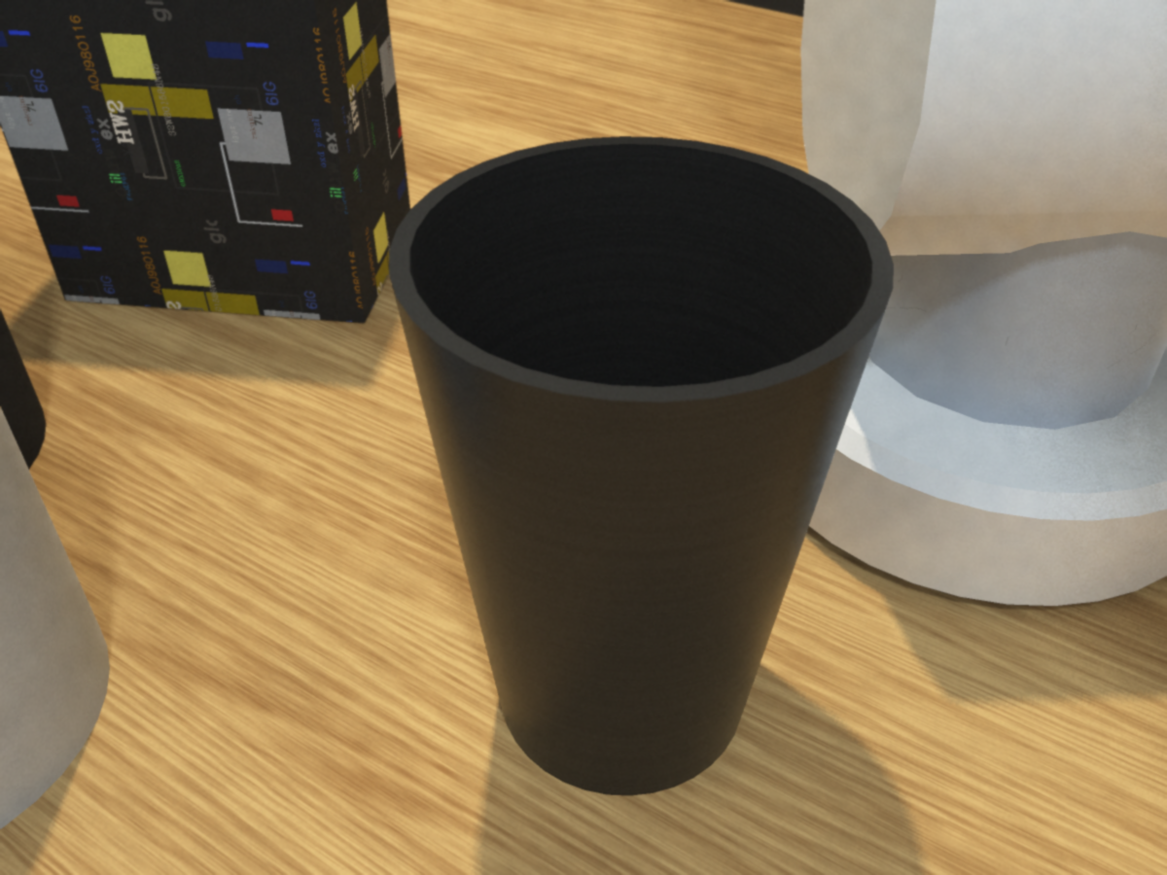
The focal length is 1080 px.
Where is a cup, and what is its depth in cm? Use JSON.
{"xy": [634, 487], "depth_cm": 14.4}
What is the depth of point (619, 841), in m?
0.203
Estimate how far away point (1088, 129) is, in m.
0.183
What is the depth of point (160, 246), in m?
0.322
